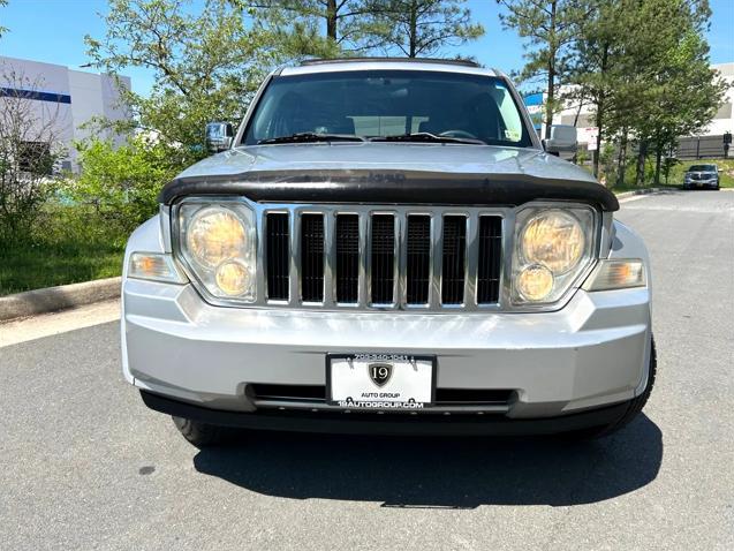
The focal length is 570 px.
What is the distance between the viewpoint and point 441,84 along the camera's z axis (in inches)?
139

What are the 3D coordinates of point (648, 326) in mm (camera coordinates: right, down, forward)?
(1019, 186, 2061)

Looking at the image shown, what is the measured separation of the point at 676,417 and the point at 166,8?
332 inches

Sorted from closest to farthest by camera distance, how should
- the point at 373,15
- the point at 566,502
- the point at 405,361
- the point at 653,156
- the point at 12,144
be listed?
the point at 405,361, the point at 566,502, the point at 12,144, the point at 373,15, the point at 653,156

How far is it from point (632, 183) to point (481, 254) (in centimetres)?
3854

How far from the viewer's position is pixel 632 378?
6.72 ft

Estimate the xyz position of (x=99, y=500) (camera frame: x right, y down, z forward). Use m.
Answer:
(-1.10, 0.92, 2.33)

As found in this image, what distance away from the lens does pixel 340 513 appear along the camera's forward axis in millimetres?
2258

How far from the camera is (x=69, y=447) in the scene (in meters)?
2.77

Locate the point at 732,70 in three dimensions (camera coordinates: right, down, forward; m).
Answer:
(43.69, -24.47, 68.02)

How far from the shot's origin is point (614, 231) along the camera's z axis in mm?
2269

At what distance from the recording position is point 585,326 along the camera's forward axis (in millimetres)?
1955

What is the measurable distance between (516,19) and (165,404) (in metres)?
26.6

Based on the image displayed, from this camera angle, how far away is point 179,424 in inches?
103

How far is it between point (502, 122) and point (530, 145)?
0.98 feet

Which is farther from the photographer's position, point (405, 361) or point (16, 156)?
point (16, 156)

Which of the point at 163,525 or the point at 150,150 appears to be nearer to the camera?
the point at 163,525

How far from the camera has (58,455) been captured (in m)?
2.69

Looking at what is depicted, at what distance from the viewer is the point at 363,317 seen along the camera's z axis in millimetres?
2018

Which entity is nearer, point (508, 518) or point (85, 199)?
point (508, 518)

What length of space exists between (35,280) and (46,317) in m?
0.67

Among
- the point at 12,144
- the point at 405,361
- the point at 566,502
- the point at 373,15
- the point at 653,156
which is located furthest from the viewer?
the point at 653,156

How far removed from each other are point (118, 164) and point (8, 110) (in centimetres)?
136
